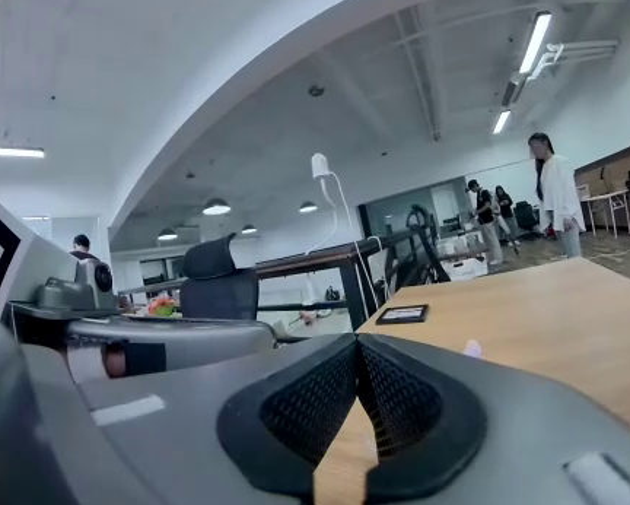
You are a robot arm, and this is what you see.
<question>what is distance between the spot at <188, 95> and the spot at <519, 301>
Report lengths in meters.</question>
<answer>2.284 m.</answer>
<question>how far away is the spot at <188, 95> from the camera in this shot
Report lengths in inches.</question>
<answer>55.7 in.</answer>
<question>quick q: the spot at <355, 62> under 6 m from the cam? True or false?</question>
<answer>True.</answer>
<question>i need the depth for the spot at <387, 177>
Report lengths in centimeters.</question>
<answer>465.5 cm.</answer>
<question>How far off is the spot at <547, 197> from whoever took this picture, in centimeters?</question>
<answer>114.0 cm.</answer>
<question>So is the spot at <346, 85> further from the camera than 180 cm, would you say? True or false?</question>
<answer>True.</answer>
